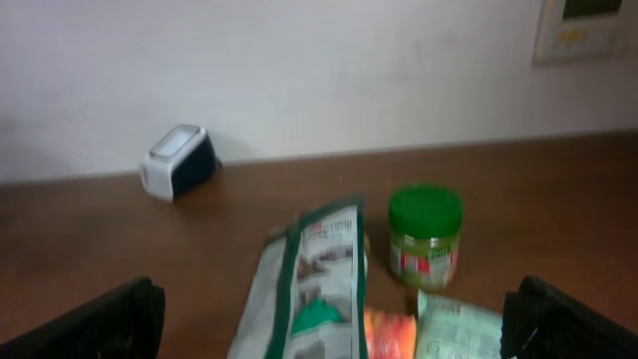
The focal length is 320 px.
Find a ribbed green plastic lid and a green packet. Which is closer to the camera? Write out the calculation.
Ribbed green plastic lid: pixel (426, 208), depth: about 28.9 cm
Green packet: pixel (460, 327), depth: about 23.4 cm
Comparison: 23.4 < 28.9
Answer: green packet
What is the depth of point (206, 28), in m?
0.544
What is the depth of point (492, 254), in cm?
34.6
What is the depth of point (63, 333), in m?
0.059
